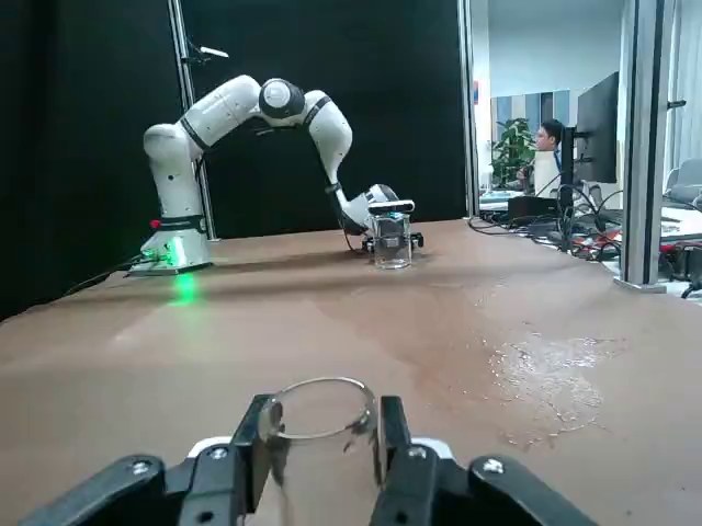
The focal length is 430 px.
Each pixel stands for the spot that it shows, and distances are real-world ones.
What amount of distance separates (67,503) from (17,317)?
988 millimetres

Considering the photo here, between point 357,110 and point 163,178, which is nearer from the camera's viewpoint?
point 163,178

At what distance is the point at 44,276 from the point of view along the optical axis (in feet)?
3.14

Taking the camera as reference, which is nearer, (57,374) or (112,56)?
(57,374)

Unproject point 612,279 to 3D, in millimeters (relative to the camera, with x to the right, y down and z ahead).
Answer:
(456, 27, 739)

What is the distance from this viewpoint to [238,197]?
1.87m

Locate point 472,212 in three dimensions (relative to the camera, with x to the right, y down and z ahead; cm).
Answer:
(52.0, -22.9, 184.4)

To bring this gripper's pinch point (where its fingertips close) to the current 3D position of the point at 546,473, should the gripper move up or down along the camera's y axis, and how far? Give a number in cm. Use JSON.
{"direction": "down", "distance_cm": 9.1}

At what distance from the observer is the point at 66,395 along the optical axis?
47.9 cm

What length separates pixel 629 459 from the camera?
0.978 ft

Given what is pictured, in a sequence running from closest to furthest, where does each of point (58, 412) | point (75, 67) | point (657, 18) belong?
point (58, 412), point (657, 18), point (75, 67)

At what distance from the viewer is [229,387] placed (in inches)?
18.30

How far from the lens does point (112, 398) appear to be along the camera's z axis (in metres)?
0.46

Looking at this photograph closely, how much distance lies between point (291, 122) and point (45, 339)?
78.2 centimetres

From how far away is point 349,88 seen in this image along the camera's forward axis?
1747mm

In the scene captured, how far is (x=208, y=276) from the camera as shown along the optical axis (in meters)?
1.09

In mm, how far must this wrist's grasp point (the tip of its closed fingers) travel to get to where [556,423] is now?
272

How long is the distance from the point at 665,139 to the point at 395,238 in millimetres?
540

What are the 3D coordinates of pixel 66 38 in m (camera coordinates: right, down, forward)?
(-0.750, -0.593, 1.106)

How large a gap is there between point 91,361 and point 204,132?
28.39 inches

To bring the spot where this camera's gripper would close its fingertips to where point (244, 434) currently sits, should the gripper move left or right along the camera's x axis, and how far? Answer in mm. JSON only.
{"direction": "left", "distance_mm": 22}

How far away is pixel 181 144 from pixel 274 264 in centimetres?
39.6

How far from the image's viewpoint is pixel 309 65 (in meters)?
1.74

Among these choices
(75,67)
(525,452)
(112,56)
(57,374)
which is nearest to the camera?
(525,452)

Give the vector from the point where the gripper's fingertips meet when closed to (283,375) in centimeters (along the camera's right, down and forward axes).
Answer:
(-7.0, 7.2, 32.8)

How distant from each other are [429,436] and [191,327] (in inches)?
18.65
